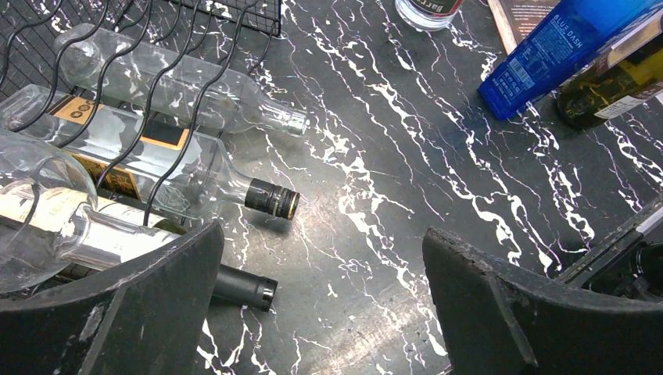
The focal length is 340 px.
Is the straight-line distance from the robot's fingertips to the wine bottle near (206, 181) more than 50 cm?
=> nope
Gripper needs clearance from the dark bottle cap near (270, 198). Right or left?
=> right
